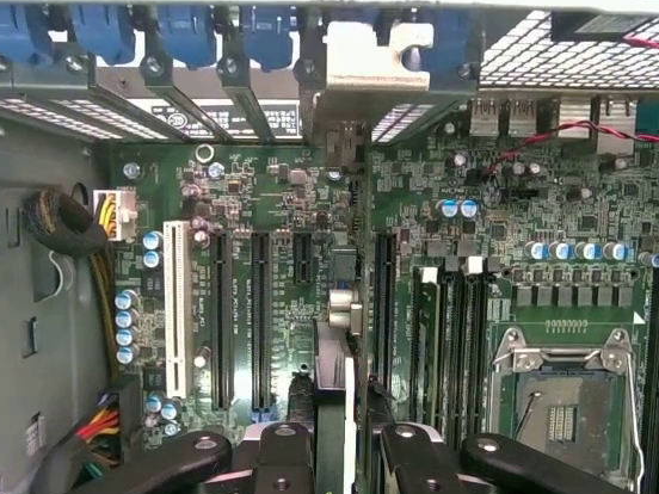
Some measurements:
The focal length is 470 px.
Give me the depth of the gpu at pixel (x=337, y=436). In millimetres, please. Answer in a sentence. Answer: In this image, the depth of the gpu at pixel (x=337, y=436) is roughly 124 millimetres.
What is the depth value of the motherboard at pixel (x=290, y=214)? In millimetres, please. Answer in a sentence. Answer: The camera sees the motherboard at pixel (x=290, y=214) at a depth of 233 millimetres.
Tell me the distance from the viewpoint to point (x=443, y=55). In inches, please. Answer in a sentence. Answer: Point (x=443, y=55) is at a depth of 5 inches.
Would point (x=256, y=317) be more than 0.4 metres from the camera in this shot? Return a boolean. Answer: false
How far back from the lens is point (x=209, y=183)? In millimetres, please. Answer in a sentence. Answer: In this image, the depth of point (x=209, y=183) is roughly 230 millimetres.
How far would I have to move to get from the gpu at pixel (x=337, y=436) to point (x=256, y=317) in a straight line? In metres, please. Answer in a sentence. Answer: The vector from the gpu at pixel (x=337, y=436) to point (x=256, y=317) has a length of 0.12 metres.
